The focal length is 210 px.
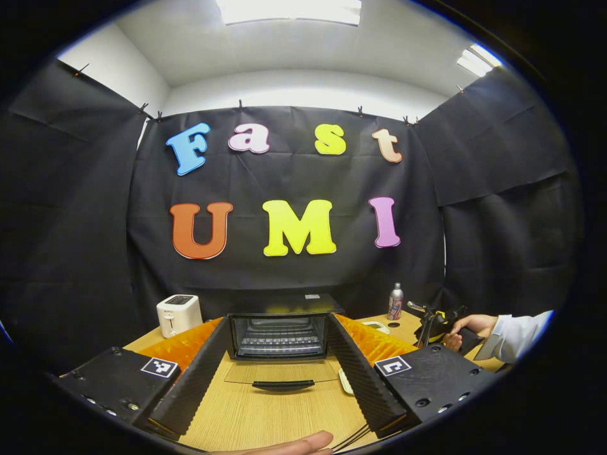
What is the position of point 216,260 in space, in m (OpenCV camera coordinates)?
(-0.379, 0.166, 0.826)

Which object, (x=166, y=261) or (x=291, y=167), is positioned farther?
(x=291, y=167)

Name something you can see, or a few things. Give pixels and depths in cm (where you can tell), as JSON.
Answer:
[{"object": "table", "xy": [257, 417]}, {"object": "bottle", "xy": [395, 301], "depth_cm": 71.2}, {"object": "toaster", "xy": [179, 314], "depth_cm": 51.0}, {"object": "oven", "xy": [279, 329], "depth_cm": 61.6}]

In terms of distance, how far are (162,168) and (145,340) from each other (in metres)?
0.920

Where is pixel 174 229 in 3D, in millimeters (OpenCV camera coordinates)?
(-594, 8, 804)

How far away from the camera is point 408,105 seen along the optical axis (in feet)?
3.932

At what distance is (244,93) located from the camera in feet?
3.563

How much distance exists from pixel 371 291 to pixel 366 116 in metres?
1.198

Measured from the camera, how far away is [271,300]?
596 mm

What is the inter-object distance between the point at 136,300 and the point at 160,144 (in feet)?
3.153

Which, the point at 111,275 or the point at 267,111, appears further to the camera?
the point at 267,111

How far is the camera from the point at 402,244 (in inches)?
38.77

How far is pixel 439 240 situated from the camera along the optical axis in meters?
0.980

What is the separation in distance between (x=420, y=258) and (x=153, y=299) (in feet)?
4.604

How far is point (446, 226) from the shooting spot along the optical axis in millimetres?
973

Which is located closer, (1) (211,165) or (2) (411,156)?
(1) (211,165)

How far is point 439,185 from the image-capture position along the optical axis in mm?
1011

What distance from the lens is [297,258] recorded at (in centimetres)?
89.5
